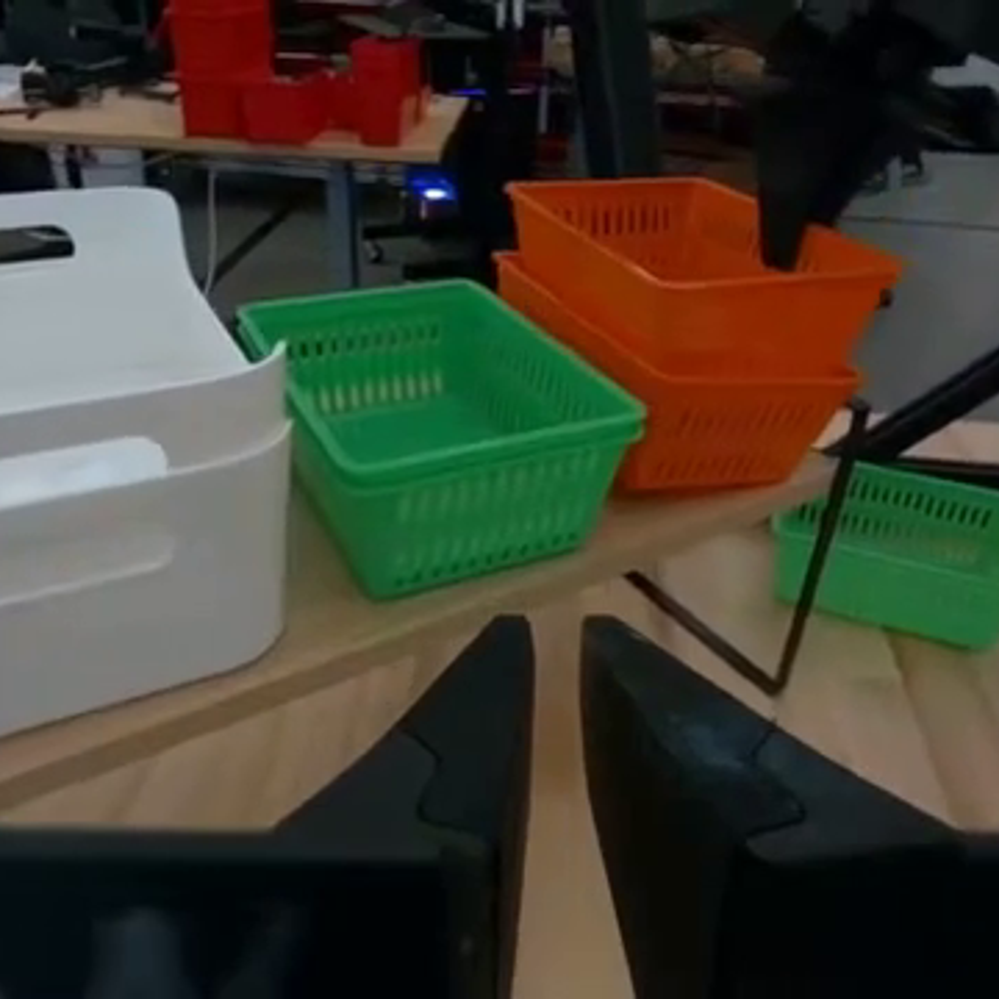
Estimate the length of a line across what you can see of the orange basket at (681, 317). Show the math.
Real size ≈ 15.8 cm
Opposite edges: (513, 205), (853, 343)
Size in pixels = √((853 − 513)² + (343 − 205)²) = 367 px
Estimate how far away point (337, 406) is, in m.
0.422
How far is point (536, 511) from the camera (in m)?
0.322
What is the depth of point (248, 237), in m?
3.437
